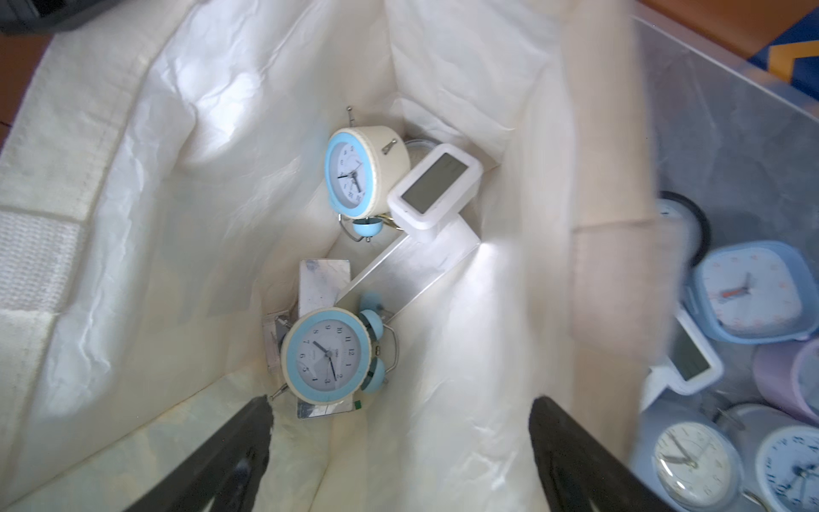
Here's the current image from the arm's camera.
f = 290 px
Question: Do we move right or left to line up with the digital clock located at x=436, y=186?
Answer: right

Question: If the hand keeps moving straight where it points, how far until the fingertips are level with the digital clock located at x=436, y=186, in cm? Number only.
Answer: 20.0

